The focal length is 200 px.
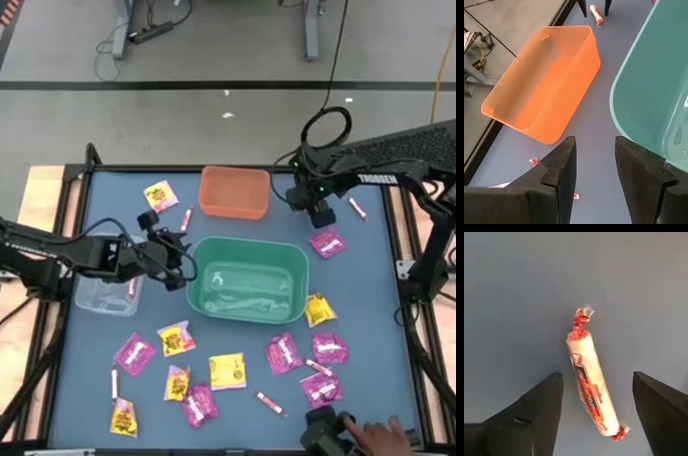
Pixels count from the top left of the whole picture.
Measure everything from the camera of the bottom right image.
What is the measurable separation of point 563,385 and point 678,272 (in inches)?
3.23

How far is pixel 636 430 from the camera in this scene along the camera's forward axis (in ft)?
0.426

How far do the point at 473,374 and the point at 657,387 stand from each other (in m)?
0.080

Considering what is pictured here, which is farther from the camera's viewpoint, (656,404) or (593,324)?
(593,324)

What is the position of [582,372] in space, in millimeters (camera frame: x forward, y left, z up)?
(95, -3, -14)

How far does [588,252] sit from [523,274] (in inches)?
1.19

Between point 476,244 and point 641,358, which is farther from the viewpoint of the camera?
point 641,358

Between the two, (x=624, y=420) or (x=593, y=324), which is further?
(x=624, y=420)

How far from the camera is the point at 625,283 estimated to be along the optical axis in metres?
0.098

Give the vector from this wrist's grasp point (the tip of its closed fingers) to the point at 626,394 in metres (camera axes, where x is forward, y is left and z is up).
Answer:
(0.010, -0.019, -0.011)

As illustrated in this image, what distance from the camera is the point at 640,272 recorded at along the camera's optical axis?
98 mm

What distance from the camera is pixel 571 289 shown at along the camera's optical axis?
9.1 cm

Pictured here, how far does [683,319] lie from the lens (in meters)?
0.113

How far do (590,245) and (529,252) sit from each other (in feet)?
0.088

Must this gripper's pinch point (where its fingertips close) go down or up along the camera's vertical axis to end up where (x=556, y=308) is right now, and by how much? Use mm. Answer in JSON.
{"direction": "up", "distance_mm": 35}

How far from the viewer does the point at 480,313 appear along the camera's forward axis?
0.083m

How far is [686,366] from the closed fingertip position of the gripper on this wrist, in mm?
61

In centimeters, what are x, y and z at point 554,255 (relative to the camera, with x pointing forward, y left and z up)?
(8.5, 0.9, 3.7)

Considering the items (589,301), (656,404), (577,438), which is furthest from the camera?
(577,438)

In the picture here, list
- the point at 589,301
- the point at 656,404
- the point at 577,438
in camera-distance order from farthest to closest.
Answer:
1. the point at 577,438
2. the point at 589,301
3. the point at 656,404

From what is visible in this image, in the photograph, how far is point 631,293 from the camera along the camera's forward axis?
100mm

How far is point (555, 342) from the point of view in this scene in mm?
96

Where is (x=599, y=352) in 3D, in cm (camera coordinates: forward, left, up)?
(10.5, -1.2, -0.4)

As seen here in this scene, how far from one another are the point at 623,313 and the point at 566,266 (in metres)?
0.037

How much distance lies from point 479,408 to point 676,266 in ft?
0.392

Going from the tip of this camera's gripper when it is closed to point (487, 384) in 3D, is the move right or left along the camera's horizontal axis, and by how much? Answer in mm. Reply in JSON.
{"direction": "left", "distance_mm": 52}

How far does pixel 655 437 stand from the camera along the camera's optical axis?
0.244 feet
